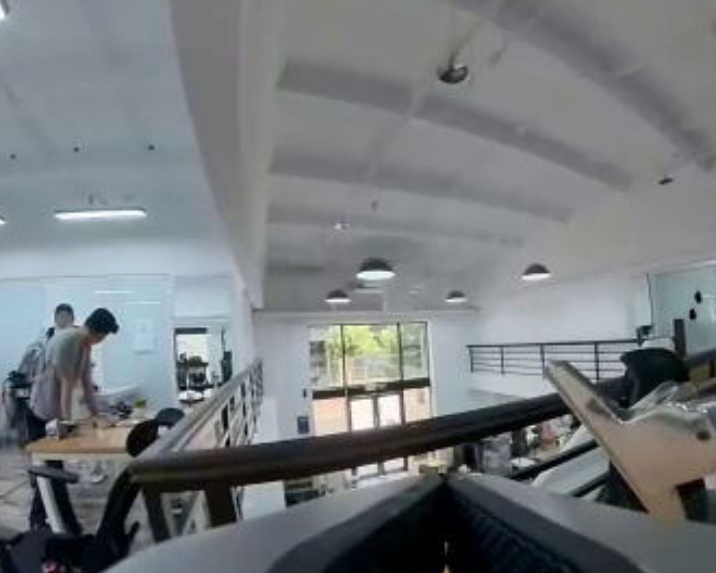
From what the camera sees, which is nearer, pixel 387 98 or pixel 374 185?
pixel 387 98

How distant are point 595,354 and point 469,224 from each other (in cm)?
361.6

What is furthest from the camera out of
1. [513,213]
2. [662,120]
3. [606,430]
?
[513,213]

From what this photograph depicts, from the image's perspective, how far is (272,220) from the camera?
18.715 ft

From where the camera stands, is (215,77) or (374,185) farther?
(374,185)

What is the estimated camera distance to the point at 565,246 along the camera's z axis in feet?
19.293

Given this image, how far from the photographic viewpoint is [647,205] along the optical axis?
14.295ft

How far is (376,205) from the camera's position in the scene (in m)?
5.365

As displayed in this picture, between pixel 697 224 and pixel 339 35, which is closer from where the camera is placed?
pixel 339 35

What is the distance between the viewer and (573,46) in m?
2.122

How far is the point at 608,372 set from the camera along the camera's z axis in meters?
4.873

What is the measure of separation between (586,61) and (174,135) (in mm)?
4512

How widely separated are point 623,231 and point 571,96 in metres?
3.436

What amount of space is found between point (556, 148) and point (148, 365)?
6.559m

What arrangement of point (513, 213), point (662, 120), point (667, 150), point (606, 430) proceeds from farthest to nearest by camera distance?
point (513, 213), point (667, 150), point (662, 120), point (606, 430)

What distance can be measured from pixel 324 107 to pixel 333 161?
3.644 ft

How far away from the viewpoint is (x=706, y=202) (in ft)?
11.207

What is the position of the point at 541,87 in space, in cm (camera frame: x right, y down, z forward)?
(179.6, -218.2, 285.0)

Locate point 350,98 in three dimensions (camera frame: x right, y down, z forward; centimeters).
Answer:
(-14.4, -188.8, 317.1)

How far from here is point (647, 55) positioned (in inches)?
76.71

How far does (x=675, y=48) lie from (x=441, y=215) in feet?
14.239

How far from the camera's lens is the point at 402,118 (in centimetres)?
353.5

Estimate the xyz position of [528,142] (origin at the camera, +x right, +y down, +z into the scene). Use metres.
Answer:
(2.117, -1.965, 3.740)
